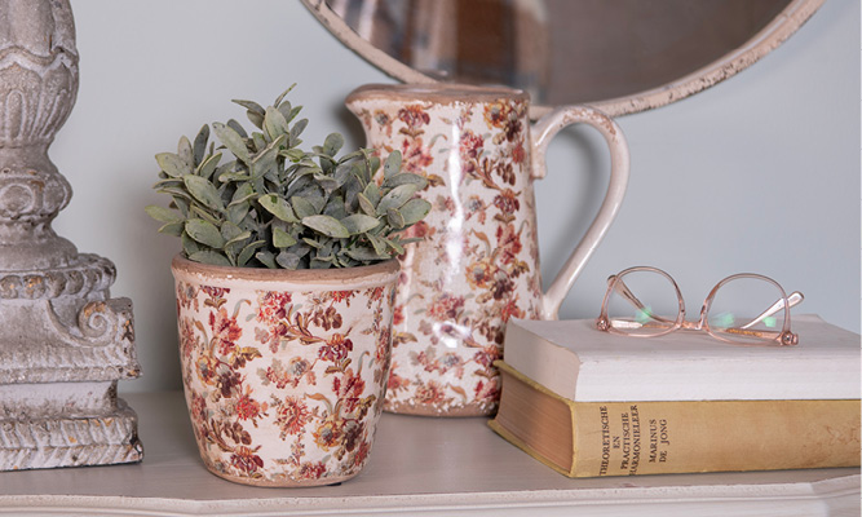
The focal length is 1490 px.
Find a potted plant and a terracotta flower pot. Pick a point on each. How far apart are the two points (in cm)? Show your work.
Potted plant: at (286, 295), depth ≈ 91.3 cm
Terracotta flower pot: at (283, 367), depth ≈ 92.0 cm
Offset in the image plane ≈ 4.5 cm
Depth offset = 92.0 - 91.3 = 0.7 cm
Distance = sqrt(offset in the image plane^2 + depth offset^2) = sqrt(4.5^2 + 0.7^2) = 4.6 cm
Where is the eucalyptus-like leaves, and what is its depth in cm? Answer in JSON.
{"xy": [283, 195], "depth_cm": 95.5}
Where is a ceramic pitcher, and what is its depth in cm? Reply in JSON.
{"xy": [473, 234], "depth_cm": 110.2}
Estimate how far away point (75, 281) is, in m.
0.99
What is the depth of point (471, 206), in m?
1.10
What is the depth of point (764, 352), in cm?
99.6
